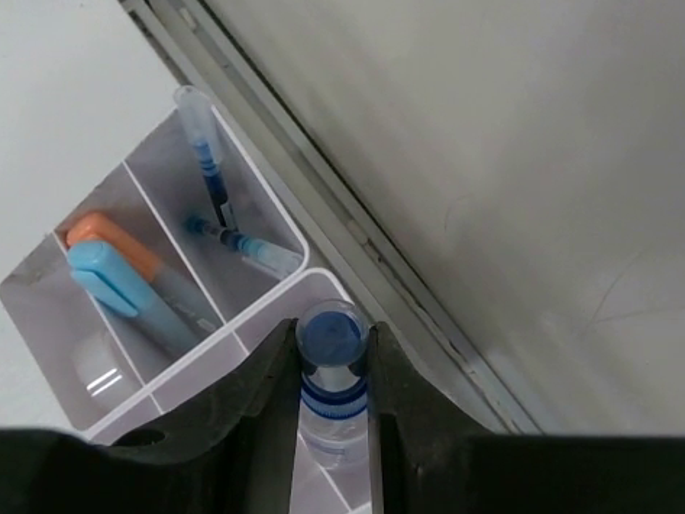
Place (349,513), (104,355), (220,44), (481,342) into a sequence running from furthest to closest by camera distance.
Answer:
1. (220,44)
2. (481,342)
3. (104,355)
4. (349,513)

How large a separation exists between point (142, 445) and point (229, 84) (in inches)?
16.16

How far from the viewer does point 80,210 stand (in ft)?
0.925

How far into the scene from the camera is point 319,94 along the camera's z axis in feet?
1.265

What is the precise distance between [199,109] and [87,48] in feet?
0.677

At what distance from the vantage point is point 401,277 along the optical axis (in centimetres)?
41.5

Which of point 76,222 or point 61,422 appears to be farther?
point 61,422

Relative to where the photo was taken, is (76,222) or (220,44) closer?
(76,222)

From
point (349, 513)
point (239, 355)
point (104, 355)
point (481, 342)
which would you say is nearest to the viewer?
point (349, 513)

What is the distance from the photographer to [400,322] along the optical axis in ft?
1.333

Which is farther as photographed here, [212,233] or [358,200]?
[358,200]

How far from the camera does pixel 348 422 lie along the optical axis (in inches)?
5.76

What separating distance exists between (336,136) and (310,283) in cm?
18.9

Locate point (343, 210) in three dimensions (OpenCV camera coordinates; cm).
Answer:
(0.1, -3.5, 43.2)

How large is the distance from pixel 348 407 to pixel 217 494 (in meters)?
0.076

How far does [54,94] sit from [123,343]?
21.8 cm

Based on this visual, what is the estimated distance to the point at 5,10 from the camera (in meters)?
0.408

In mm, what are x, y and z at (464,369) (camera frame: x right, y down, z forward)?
(85, 79, 396)

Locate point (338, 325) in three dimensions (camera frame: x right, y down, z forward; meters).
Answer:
(-0.001, 0.016, 0.138)

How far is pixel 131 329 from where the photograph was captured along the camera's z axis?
0.289 m

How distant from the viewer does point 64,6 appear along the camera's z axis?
409 mm

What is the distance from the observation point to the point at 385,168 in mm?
355

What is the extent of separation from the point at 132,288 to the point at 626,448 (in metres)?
0.272
